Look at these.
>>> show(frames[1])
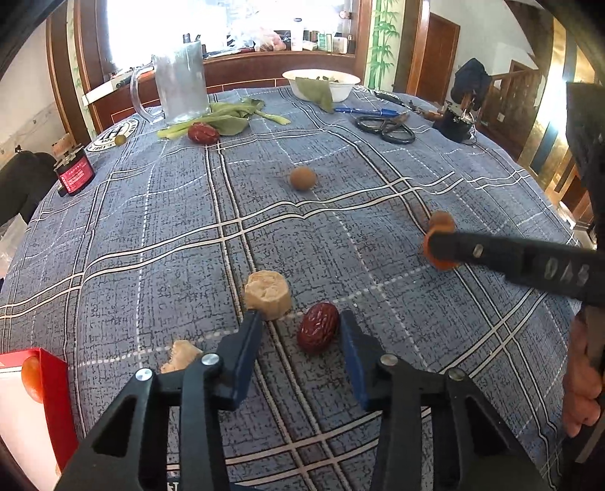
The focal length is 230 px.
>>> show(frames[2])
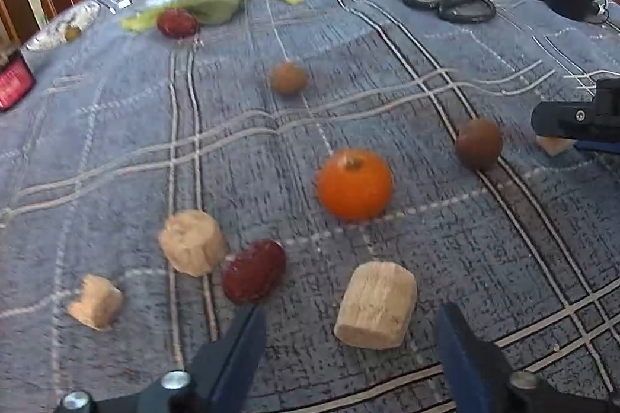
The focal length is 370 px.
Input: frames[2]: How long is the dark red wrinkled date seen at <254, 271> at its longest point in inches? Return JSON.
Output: {"value_in": 1}
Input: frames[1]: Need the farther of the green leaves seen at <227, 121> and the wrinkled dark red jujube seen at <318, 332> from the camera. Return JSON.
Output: {"value": "green leaves"}
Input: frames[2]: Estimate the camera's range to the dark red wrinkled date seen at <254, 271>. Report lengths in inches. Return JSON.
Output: {"value_in": 5}
